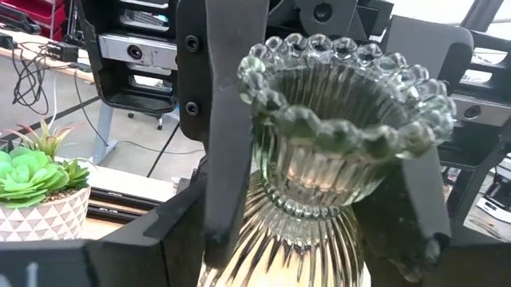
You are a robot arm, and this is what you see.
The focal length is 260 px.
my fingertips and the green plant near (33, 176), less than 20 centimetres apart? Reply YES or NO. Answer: NO
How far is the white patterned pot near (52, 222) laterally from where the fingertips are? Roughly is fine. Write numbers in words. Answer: Twenty-nine centimetres to the left
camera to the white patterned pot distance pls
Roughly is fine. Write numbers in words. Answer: Thirty-four centimetres
